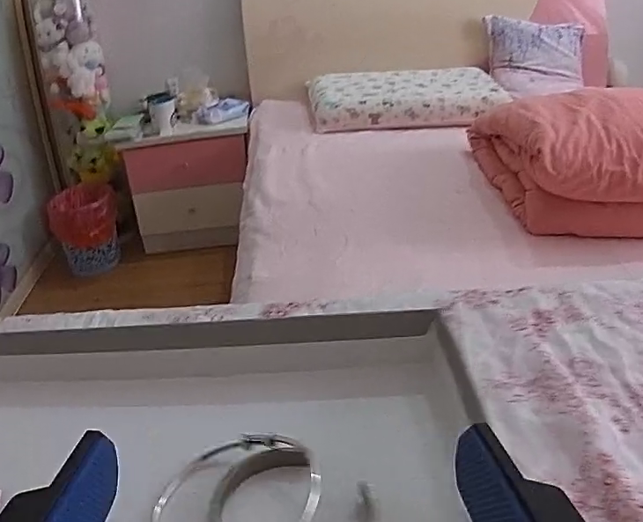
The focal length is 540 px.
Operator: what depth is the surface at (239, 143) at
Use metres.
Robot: 1.797 metres or so.
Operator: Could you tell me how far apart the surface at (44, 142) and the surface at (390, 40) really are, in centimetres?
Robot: Just about 144.1 centimetres.
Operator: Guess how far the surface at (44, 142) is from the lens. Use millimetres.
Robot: About 2005 millimetres from the camera.
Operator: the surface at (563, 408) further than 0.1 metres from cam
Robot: Yes.
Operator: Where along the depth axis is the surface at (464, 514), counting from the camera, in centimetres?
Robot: 19.4 centimetres or so.
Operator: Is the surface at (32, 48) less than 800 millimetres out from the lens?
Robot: No.
